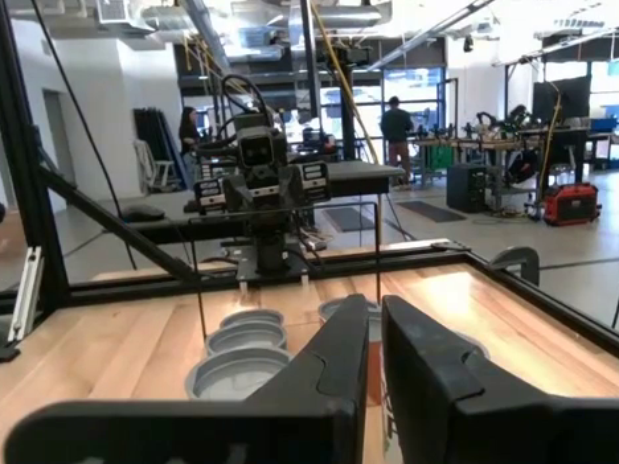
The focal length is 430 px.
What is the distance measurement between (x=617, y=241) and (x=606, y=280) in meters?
0.993

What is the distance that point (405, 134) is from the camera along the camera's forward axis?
5.039 metres

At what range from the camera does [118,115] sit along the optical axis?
4794 mm

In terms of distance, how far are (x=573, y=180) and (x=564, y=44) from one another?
188.0 cm

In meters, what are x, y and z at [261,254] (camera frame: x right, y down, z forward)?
(-0.083, 0.040, 0.764)

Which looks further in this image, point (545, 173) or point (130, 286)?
point (545, 173)

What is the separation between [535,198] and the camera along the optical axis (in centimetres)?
465.6

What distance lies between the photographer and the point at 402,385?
0.085m

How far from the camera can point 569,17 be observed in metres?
5.069

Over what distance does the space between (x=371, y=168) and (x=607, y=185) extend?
5.394 metres

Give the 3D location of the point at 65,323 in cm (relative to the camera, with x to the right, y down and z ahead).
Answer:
(-37.1, 14.0, 67.6)

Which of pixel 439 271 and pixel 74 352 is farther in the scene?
pixel 439 271

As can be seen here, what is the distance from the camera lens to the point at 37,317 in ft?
2.267

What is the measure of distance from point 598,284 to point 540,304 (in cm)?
281.8

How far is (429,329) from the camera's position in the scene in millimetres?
81

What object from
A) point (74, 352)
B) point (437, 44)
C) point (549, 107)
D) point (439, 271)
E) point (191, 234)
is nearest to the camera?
point (74, 352)

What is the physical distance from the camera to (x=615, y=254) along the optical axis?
3280 mm

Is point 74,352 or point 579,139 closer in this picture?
point 74,352

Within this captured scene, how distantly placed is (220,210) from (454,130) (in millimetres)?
5012

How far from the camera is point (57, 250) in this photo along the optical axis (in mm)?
716

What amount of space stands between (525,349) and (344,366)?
500 mm

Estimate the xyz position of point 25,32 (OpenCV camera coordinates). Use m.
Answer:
(-2.826, -1.998, 4.485)

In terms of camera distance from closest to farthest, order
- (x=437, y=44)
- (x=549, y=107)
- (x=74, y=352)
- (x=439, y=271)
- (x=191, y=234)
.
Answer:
(x=74, y=352), (x=439, y=271), (x=191, y=234), (x=549, y=107), (x=437, y=44)
